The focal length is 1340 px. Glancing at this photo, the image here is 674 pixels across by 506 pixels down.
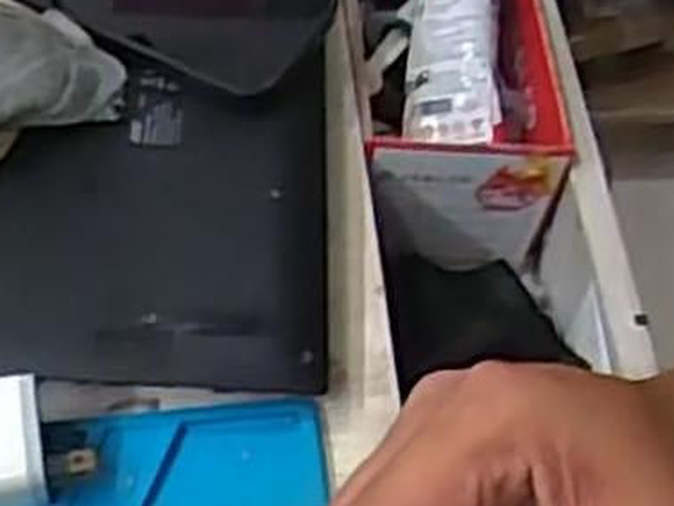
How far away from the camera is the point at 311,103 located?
53.3 cm

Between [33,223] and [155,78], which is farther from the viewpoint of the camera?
[155,78]

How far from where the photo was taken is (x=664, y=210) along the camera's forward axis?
4.899 feet

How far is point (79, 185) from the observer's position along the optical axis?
49.1 centimetres

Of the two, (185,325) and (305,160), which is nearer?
(185,325)

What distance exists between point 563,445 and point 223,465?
6.71 inches

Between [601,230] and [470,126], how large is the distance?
3.09 inches

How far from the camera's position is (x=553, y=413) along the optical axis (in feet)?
1.050

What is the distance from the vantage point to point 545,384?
32.6 centimetres

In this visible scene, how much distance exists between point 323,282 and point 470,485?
0.612ft

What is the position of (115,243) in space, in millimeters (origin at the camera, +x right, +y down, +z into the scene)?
(-78, -4, 474)

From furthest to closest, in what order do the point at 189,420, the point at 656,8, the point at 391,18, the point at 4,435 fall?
the point at 656,8, the point at 391,18, the point at 189,420, the point at 4,435

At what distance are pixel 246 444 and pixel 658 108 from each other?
109.8 cm

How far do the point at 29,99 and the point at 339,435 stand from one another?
165mm

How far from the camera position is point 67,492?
17.41 inches

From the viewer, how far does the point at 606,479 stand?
0.321 meters

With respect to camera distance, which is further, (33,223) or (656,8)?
(656,8)

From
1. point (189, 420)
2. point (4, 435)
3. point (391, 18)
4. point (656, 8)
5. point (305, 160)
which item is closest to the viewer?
point (4, 435)

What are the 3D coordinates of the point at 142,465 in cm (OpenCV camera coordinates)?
(-6.6, 7.2, 45.7)

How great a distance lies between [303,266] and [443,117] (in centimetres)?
14.2

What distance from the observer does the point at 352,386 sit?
0.479 m

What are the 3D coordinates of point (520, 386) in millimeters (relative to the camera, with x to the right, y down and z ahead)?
(44, 32, 323)

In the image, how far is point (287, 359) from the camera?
1.516 feet
